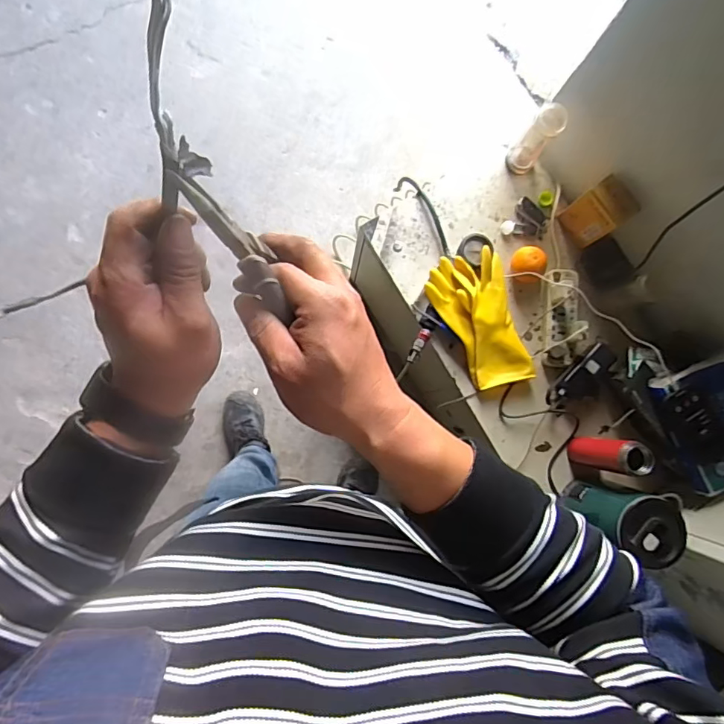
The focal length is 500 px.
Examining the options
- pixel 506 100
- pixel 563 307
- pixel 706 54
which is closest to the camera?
pixel 706 54

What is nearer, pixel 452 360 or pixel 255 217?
pixel 452 360

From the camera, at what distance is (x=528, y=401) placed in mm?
906

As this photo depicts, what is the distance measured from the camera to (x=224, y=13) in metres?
1.291

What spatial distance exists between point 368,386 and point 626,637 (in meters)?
0.224

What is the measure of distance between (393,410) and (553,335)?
2.209ft

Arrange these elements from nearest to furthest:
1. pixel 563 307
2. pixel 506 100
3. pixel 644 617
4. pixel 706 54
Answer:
pixel 644 617 → pixel 706 54 → pixel 563 307 → pixel 506 100

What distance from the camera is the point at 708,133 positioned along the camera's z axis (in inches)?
26.75

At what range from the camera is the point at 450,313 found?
91.9cm

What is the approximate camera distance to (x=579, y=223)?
90.0cm

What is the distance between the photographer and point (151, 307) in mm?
280

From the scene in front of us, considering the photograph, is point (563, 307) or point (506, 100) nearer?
point (563, 307)

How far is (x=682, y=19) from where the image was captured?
673 mm

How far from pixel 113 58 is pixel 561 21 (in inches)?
45.68

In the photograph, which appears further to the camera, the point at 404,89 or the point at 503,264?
the point at 404,89

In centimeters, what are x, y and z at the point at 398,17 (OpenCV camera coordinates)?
(9.5, -90.1, 131.2)

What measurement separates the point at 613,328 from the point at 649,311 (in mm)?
73

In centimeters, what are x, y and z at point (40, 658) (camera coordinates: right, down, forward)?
(-15.0, 13.8, 23.3)

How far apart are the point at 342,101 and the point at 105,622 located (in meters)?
1.309

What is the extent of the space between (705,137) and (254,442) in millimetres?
974

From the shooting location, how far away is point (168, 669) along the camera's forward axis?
0.236 m

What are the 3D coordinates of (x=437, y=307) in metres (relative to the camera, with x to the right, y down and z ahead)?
(0.140, -0.100, 0.925)

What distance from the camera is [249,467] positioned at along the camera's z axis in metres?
0.834
